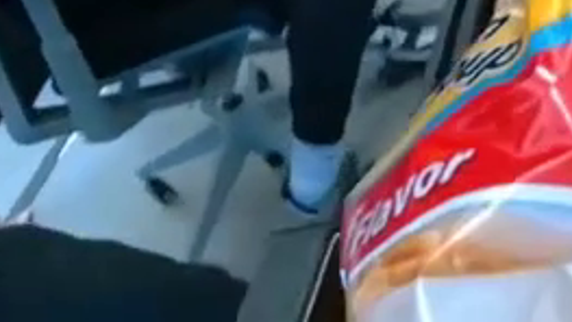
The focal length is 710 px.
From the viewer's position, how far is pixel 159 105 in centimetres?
124.9

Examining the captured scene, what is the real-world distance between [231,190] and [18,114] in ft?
1.481

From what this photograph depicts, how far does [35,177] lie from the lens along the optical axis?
1934 mm

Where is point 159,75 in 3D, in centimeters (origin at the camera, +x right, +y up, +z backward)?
(-19.5, 13.6, -123.5)

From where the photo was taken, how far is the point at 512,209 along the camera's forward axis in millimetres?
65

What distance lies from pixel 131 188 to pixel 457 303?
1707 mm

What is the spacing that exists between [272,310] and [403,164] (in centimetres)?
12.4

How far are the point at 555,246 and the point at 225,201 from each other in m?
1.473

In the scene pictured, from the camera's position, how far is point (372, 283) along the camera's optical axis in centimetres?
7.3

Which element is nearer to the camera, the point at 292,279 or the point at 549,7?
the point at 549,7

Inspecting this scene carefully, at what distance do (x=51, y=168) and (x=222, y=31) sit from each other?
0.991 m

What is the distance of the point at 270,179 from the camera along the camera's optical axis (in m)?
1.503

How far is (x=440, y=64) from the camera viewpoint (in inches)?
12.89

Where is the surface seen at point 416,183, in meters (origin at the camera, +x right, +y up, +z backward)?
(0.014, -0.002, -0.075)

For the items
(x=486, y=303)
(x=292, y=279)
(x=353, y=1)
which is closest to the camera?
(x=486, y=303)

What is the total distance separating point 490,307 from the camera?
0.205ft

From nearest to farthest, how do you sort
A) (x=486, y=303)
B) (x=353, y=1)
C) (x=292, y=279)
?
1. (x=486, y=303)
2. (x=292, y=279)
3. (x=353, y=1)

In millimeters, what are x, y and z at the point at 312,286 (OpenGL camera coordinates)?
(8, -35, -199)

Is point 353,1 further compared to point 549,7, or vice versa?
point 353,1

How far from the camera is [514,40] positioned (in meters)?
0.078

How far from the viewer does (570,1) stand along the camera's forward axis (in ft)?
0.243

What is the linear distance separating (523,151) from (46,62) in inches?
42.92
